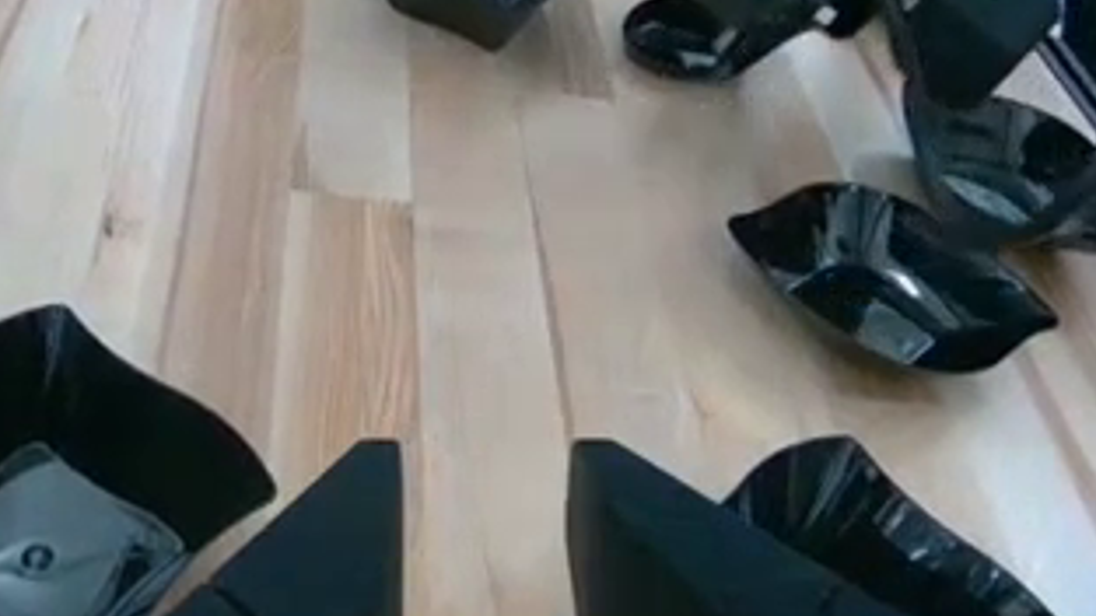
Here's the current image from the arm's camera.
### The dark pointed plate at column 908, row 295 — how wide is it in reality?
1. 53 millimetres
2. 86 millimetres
2. 86 millimetres

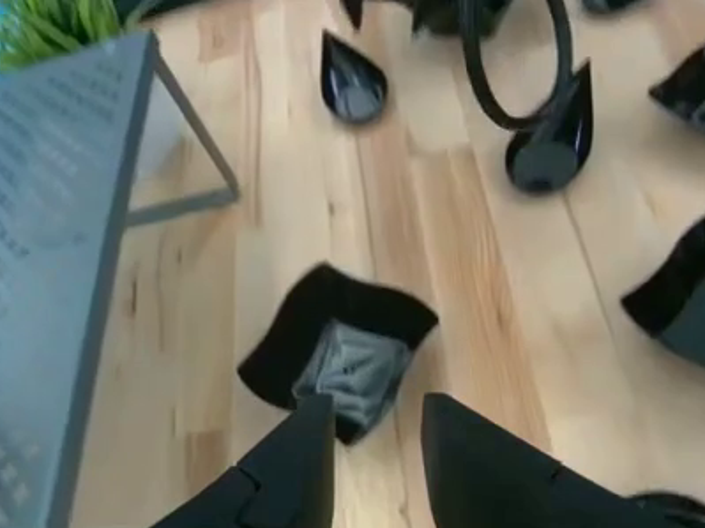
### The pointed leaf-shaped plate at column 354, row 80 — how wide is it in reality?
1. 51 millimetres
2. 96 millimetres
1. 51 millimetres

